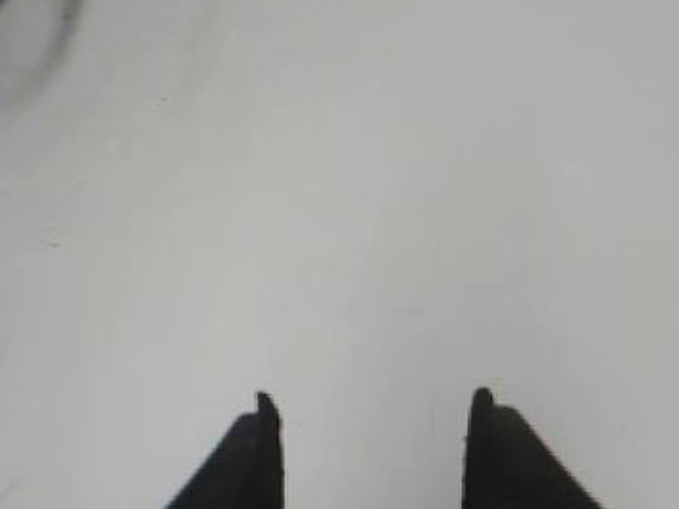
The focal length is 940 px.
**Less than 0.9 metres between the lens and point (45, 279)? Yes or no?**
yes

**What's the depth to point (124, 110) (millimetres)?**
About 447 millimetres from the camera.

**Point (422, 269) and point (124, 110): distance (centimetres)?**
Best guess: 16.1 centimetres.

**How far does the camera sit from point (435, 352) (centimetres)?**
Roughly 37.3 centimetres.

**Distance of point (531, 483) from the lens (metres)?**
It's about 0.096 metres away.

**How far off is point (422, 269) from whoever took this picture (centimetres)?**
That's 39.7 centimetres.

